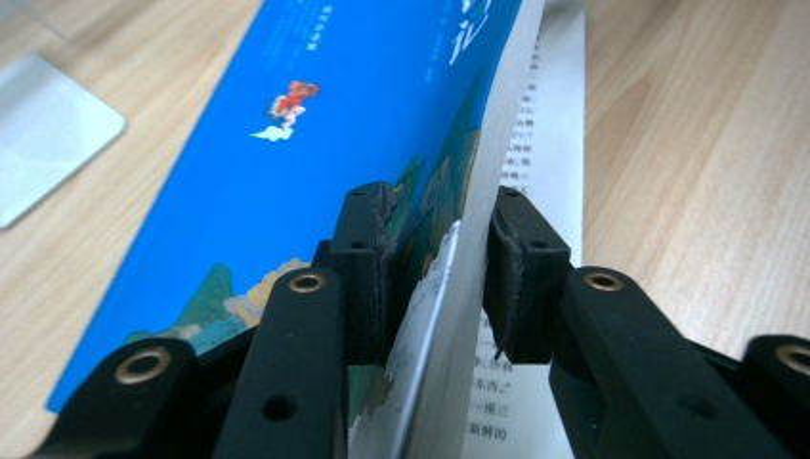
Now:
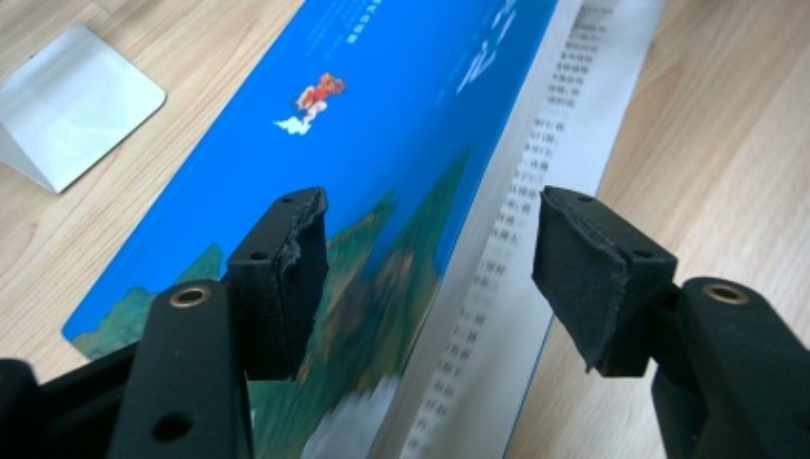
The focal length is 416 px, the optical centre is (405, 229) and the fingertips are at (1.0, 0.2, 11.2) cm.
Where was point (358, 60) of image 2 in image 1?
[324, 62]
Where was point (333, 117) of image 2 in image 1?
[313, 120]
